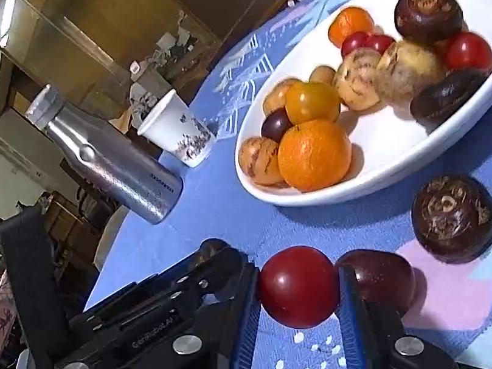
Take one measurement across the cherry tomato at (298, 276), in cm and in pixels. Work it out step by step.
True size: about 2.8 cm
Edge pixels: (298, 246), (298, 328)
Apparent size = 328 - 246 = 82 px
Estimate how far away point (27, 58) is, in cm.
155.4
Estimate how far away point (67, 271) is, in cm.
305.0
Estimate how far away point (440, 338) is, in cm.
14.7
